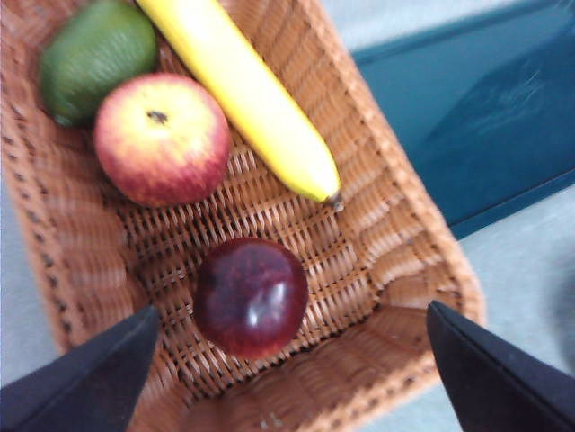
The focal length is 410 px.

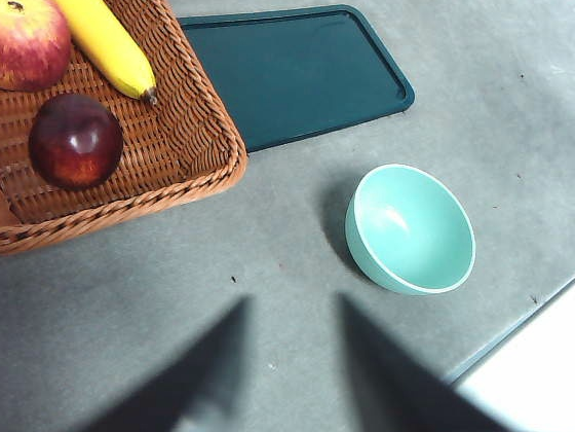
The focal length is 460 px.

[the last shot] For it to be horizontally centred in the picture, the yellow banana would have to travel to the right.
